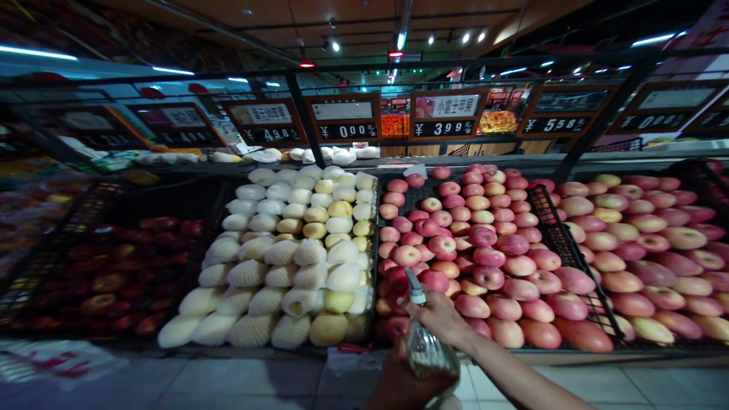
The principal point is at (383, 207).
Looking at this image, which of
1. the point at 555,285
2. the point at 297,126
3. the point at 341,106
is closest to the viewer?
the point at 555,285

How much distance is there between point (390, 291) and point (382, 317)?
0.270 feet

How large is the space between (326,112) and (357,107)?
125 mm

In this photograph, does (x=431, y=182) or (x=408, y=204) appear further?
(x=431, y=182)

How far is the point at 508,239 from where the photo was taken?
20.30 inches

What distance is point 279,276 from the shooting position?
19.30 inches

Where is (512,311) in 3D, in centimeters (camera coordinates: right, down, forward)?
(31.1, 33.2, 43.5)

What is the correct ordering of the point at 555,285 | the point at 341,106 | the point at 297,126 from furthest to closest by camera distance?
the point at 297,126 → the point at 341,106 → the point at 555,285

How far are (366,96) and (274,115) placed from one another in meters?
0.39

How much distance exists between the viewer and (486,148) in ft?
10.40

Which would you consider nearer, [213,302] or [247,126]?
[213,302]

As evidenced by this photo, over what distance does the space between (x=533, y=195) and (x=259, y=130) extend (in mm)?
1152

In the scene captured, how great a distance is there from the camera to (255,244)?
528 mm

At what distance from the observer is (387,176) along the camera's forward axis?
2.609ft

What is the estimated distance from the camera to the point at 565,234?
1.752 feet

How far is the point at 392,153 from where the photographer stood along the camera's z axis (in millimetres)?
3117

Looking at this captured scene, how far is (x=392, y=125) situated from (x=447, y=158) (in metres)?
2.38

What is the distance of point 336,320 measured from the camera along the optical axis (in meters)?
0.44

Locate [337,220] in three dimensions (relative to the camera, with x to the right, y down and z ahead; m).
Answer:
(-0.159, 0.055, 0.618)

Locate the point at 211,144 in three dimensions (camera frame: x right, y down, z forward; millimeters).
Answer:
(-820, -400, 862)

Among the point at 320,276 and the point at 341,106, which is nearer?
the point at 320,276

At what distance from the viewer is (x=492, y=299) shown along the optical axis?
1.521 ft

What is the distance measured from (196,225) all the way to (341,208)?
57.0cm
